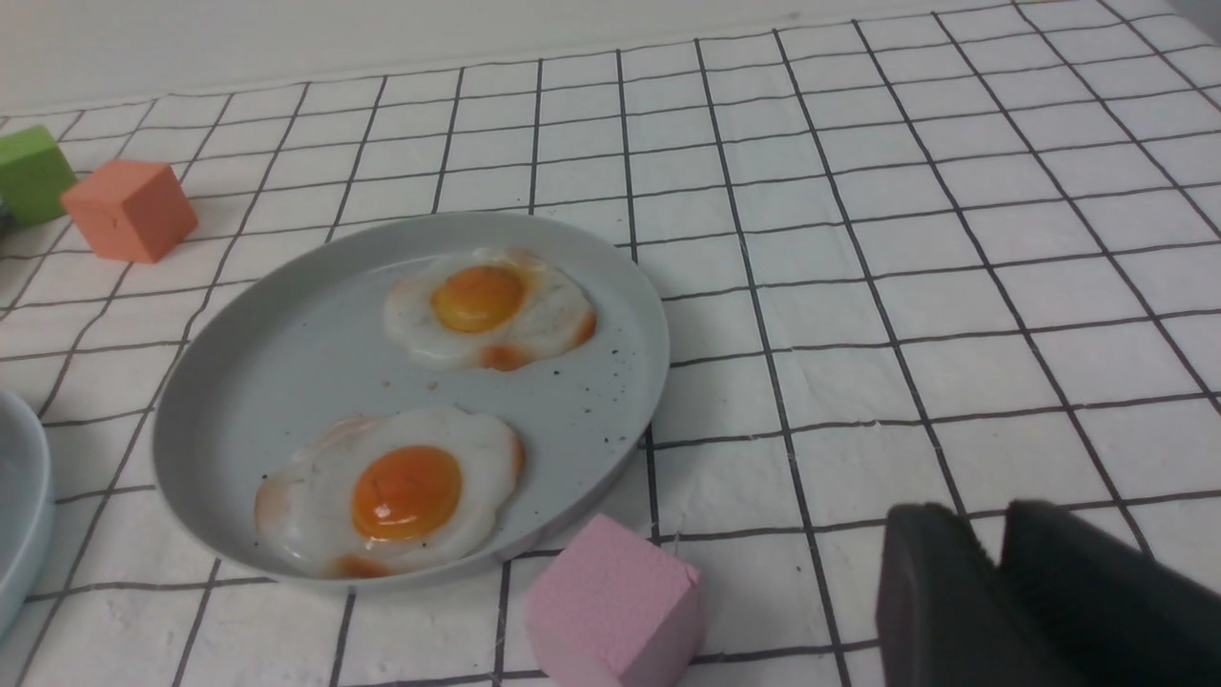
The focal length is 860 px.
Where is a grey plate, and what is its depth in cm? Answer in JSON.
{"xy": [290, 365], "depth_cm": 35.0}
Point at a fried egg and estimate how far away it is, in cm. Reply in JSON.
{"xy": [379, 504], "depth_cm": 27.9}
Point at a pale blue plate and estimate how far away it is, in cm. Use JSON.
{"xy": [27, 497], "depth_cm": 31.1}
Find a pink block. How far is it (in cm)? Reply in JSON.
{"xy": [612, 599], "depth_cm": 21.2}
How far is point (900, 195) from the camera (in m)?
0.39
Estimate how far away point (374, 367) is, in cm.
34.3
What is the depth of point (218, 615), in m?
0.27
